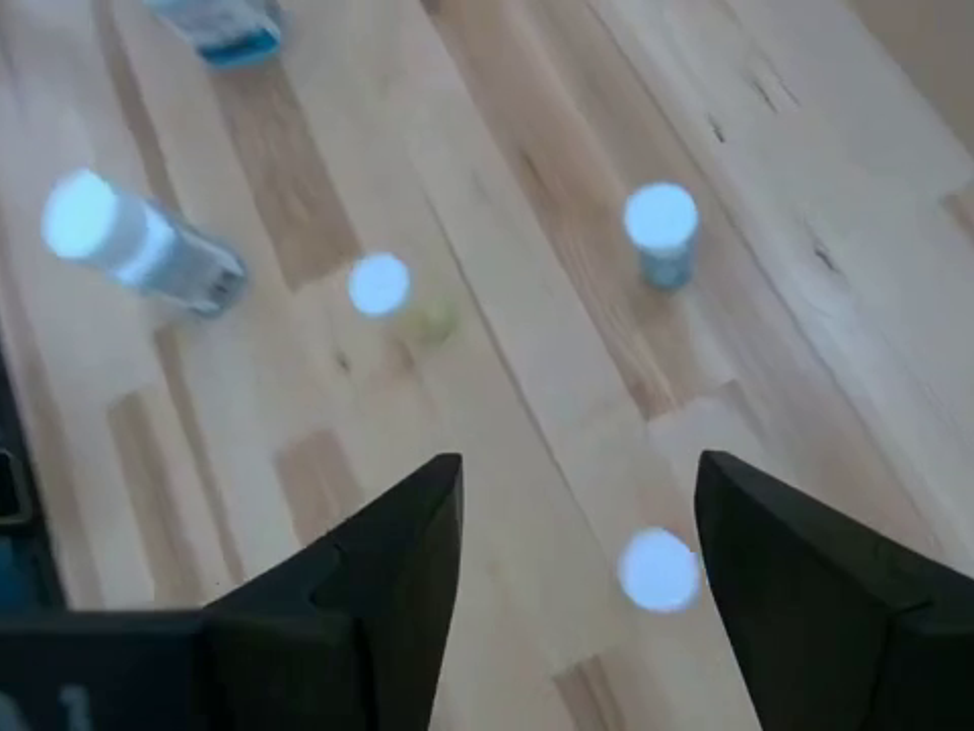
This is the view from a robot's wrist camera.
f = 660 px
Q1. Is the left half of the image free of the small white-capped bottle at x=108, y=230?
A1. no

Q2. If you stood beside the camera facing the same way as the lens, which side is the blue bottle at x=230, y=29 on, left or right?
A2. left

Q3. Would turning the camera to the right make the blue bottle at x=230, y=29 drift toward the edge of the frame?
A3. yes

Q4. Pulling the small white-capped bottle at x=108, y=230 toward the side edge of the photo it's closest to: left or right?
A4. left

